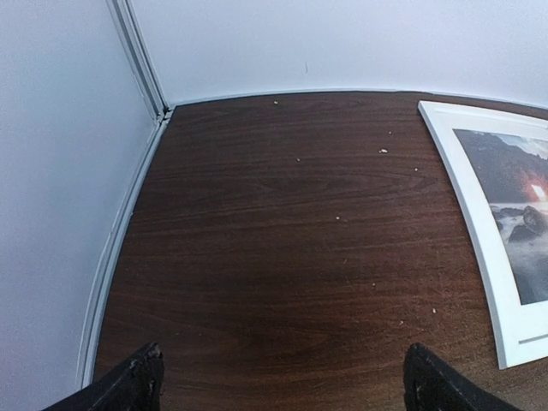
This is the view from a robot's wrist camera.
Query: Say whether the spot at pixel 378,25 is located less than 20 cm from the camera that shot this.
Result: nope
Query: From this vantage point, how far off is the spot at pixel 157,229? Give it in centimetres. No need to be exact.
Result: It's about 35 cm away.
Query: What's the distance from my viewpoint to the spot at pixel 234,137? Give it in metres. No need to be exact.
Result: Its depth is about 0.44 m.
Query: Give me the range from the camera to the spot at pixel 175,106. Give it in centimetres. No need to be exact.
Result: Roughly 55 cm from the viewpoint.
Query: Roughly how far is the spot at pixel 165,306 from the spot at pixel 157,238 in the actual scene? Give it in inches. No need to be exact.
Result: Looks like 4 in.
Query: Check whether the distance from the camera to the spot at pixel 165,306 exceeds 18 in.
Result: nope
